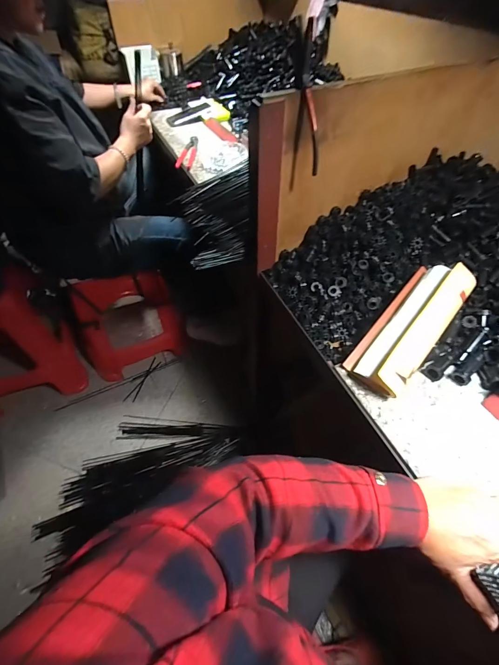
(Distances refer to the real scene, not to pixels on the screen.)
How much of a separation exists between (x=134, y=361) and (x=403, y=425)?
1.263 meters

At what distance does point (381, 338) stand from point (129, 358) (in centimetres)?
123.1

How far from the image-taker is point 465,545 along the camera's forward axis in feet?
1.043

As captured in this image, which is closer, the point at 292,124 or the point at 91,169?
the point at 292,124

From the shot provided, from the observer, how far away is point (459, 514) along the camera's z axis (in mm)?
339

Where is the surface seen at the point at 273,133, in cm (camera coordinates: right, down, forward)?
(3.2, -27.3, 44.6)

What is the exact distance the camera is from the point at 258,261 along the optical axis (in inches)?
24.02

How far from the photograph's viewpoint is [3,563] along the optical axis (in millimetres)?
1021

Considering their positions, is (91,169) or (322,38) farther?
(322,38)

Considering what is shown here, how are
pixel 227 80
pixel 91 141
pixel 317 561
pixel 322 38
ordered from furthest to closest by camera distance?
pixel 227 80 > pixel 322 38 > pixel 91 141 > pixel 317 561

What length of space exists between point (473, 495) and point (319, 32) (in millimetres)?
1384

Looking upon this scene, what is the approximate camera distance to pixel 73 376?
1401 mm

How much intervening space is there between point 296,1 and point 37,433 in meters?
1.882

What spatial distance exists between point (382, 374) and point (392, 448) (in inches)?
4.02

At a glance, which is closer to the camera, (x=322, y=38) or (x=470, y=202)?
(x=470, y=202)

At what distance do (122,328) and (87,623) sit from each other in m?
1.621

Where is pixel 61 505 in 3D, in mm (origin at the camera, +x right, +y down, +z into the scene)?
(-646, 593, 1115)

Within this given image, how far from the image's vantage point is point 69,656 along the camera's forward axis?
12.9 centimetres

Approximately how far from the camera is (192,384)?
4.610 ft

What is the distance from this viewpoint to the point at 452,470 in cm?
38.5

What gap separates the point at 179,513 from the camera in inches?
8.89

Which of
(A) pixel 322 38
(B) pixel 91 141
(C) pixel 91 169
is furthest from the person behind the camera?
(A) pixel 322 38

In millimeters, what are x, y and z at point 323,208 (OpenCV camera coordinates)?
(135, -228, 594)
